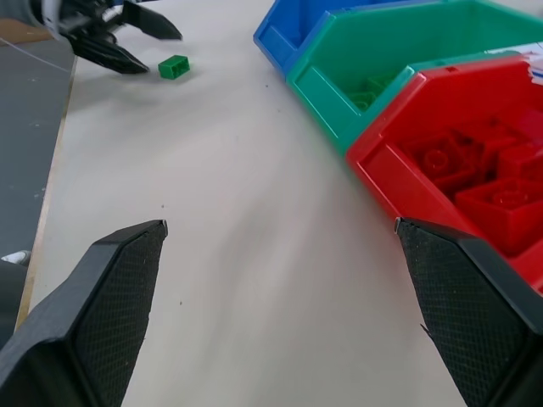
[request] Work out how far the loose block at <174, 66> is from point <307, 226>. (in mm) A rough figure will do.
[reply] 256
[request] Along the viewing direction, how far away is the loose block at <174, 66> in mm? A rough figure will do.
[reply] 366
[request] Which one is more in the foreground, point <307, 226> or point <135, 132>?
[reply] point <307, 226>
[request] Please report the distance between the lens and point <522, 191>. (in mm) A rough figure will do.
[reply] 157
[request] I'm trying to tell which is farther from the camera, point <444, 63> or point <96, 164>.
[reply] point <96, 164>
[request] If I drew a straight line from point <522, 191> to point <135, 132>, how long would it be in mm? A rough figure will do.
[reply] 287
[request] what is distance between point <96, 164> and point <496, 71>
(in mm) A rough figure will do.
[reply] 289
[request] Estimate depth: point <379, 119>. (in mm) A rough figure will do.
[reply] 201
